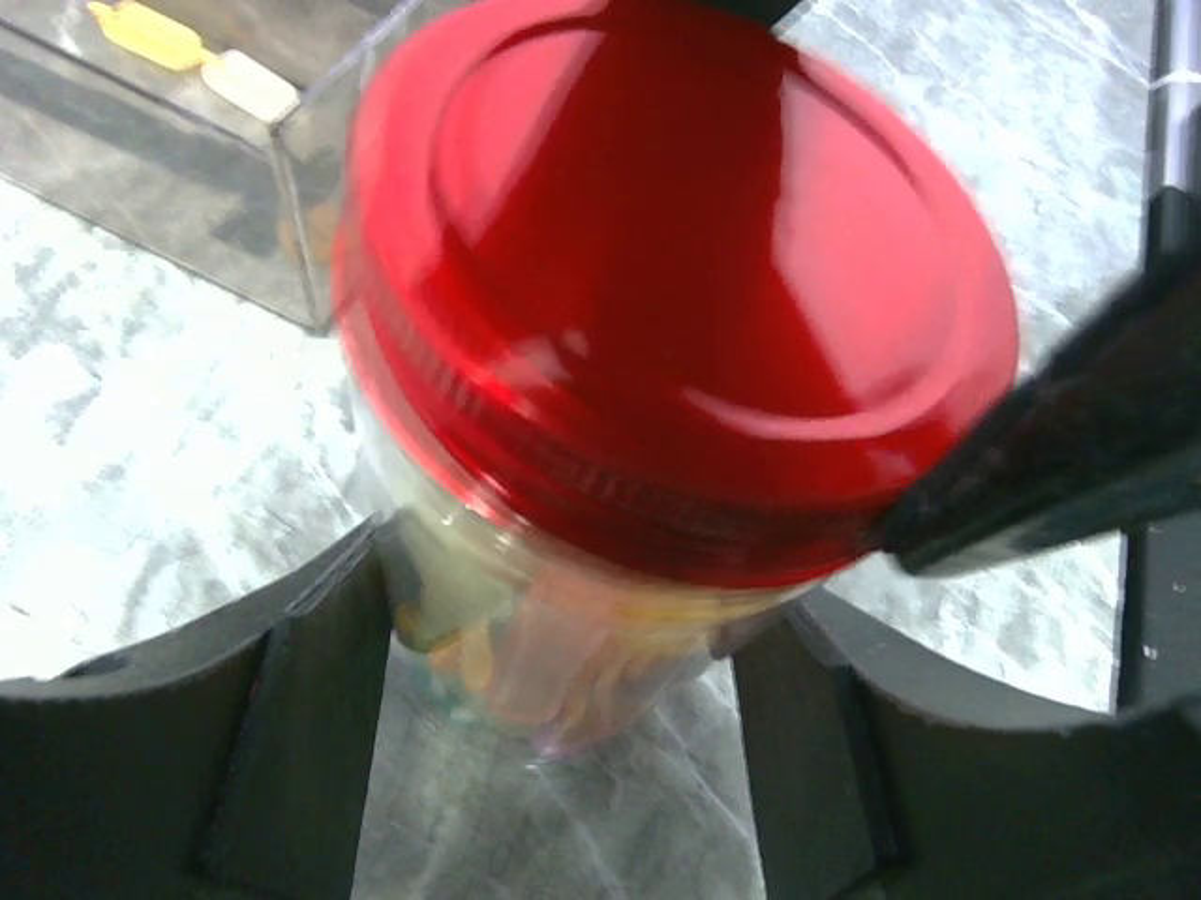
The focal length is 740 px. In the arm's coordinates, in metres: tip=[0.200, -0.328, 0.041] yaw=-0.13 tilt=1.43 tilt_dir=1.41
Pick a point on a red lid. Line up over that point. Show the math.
Red lid: pixel (672, 299)
Where the gripper would land: (568, 541)
Gap right in the picture ≈ -0.006 m (measured parallel to the ground, though from here the point appears right of the landing spot)
Gap up in the picture ≈ -0.020 m (measured parallel to the ground, though from here the point appears above the landing spot)
Picture right, in the arm's axes = (cos(yaw), sin(yaw)) = (cos(-0.13), sin(-0.13)) = (0.992, -0.130)
Picture up, in the arm's axes = (-sin(yaw), cos(yaw)) = (0.130, 0.992)
Move = gap right × picture right + gap up × picture up = -0.006 × (0.992, -0.130) + (-0.020) × (0.130, 0.992) = (-0.009, -0.019) m
Goal = tip + move = (0.200, -0.328) + (-0.009, -0.019) = (0.191, -0.347) m
Length of the move = √((-0.009)² + (-0.019)²) = 0.021 m
Lined up before moving (within 0.02 m)? 0.021 ≥ 0.02, so no
